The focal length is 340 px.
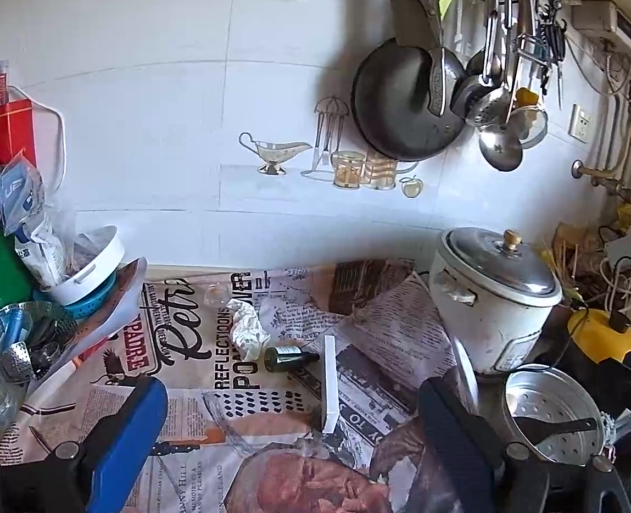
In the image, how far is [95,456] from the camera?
0.062 m

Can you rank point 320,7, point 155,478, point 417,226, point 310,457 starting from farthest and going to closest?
point 417,226 > point 320,7 > point 310,457 > point 155,478

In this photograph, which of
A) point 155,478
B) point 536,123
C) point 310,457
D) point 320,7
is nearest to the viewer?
point 155,478

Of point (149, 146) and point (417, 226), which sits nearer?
point (149, 146)

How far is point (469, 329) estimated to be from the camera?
0.485 m

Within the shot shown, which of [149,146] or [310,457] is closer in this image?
[310,457]

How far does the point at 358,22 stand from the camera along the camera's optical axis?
0.492 m

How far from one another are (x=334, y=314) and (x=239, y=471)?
356mm

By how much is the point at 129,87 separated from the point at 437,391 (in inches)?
25.43

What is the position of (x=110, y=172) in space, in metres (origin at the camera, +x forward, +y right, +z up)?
(0.556, -0.393, 0.174)

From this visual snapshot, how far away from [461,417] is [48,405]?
0.544m

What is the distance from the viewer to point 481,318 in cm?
46.9

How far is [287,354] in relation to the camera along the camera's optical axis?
1.621 feet

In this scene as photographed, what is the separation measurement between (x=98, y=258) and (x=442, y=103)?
620mm

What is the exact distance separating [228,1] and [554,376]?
88.7 centimetres

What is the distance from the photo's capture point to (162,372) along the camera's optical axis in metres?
0.466

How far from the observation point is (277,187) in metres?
0.627

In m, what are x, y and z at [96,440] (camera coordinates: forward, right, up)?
(0.069, -0.060, -0.050)

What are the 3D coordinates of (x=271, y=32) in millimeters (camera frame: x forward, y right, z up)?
(488, -67, 391)

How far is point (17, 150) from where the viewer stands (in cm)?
43.5

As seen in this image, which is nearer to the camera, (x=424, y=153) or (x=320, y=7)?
(x=320, y=7)

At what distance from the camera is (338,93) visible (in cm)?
55.6

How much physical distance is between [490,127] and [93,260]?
29.51 inches
